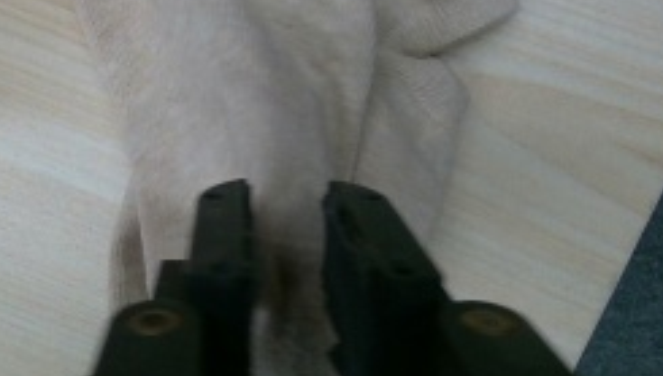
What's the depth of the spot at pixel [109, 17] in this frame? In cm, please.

15.5 cm.

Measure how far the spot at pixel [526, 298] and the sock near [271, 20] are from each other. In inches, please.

4.0 in.

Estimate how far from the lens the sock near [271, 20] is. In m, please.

0.135 m.

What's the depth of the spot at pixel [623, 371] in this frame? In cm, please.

87.2 cm.

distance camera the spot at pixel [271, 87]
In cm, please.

12.0 cm.

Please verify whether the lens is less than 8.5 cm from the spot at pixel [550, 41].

Nope.

